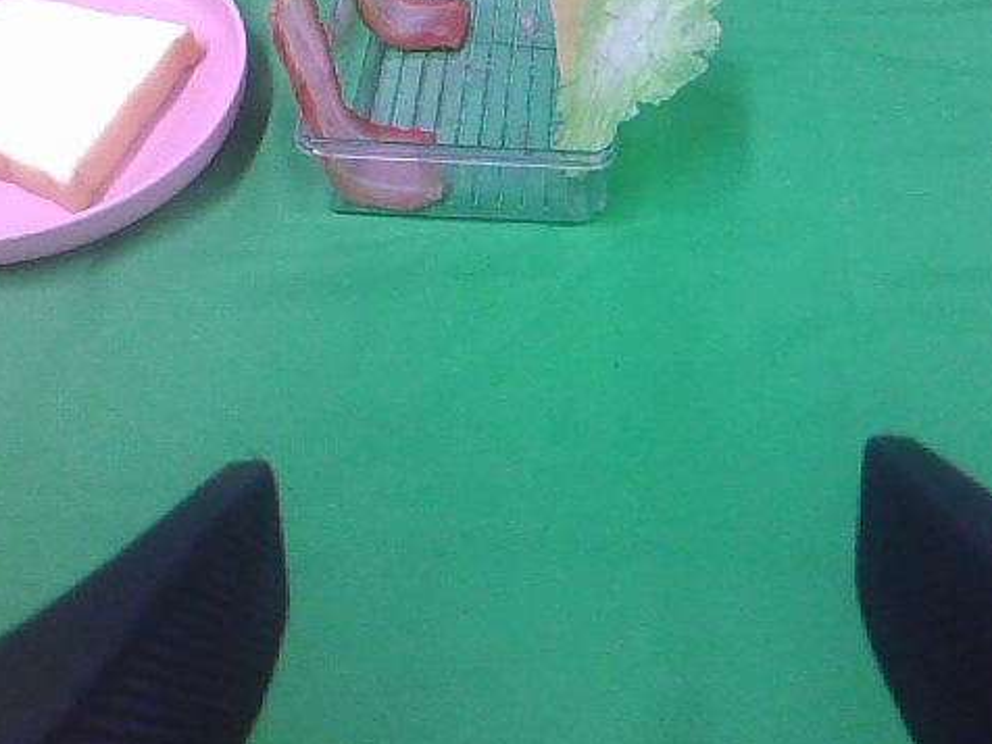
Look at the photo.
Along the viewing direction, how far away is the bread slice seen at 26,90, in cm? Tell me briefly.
Maybe 46.3 cm.
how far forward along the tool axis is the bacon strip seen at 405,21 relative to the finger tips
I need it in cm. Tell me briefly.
Estimated 43.9 cm.
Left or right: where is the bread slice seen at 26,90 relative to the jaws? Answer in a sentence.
That's left.
